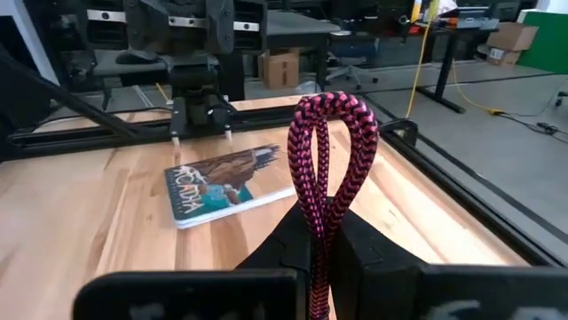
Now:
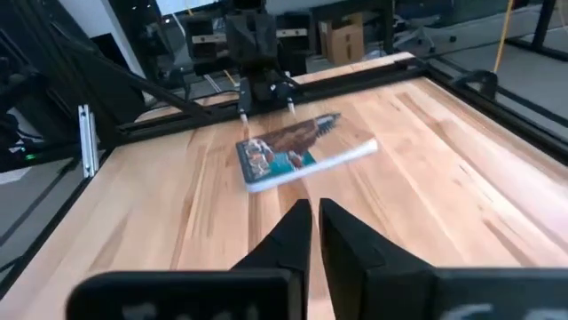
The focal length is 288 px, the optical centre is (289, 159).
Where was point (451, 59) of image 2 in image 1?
[374, 98]
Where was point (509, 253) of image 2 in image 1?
hidden
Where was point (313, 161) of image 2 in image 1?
[250, 196]
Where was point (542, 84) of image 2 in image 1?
[442, 129]
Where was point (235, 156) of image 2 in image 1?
[163, 185]
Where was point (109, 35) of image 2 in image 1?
[9, 18]
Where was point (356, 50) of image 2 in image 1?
[291, 77]
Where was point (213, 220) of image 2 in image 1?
[131, 263]
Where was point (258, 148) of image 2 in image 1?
[190, 178]
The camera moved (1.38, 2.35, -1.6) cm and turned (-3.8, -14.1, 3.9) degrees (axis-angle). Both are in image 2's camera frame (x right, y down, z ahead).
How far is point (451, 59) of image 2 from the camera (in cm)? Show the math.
Match in image 1: (374, 98)
Lens distortion: small
Corrected for the turn = (374, 98) rotated by (3.8, 14.1, -3.9) degrees = (456, 60)
Shift in x = 456 − 451 = 5 px, too small to triangulate
Estimated depth ≈ 273.1 cm
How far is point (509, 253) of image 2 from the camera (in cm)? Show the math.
Match in image 1: hidden, so can't triangulate
Estimated depth ≈ 27.9 cm
